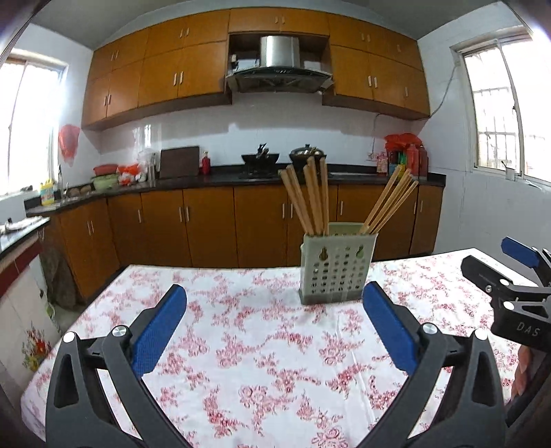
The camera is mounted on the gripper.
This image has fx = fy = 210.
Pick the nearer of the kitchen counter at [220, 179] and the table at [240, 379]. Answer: the table
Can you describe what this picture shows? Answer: A kitchen with brown wooden cabinets and a dark countertop is seen beyond a table with a floral covering, on which a pale container holds several long wooden sticks, with black and blue gripper parts at the edges of the view.
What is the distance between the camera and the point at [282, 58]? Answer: 1.40 meters
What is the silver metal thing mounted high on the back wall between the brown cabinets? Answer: It is a range hood.
